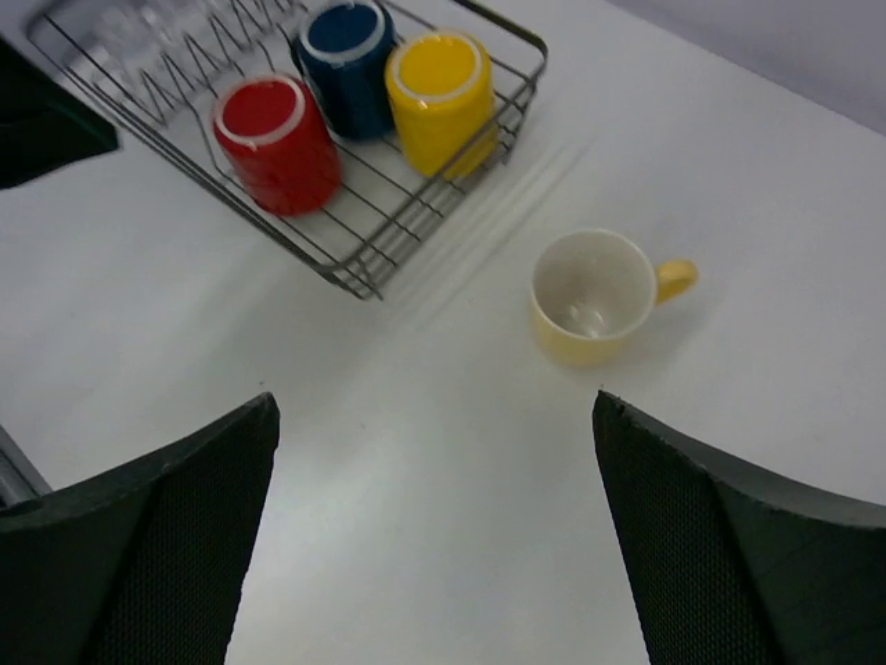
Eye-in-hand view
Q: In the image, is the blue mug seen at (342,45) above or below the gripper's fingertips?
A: Above.
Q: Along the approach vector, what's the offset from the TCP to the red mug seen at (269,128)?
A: Approx. 11.9 inches.
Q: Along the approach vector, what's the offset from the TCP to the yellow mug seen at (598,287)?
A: Approx. 8.0 inches.
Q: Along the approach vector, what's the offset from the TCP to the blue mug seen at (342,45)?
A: Approx. 14.8 inches.
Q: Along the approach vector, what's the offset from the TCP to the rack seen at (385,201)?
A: Approx. 13.2 inches.
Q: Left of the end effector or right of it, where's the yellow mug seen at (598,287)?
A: Right.
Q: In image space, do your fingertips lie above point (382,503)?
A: Yes.
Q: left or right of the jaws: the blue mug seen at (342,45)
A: Left.
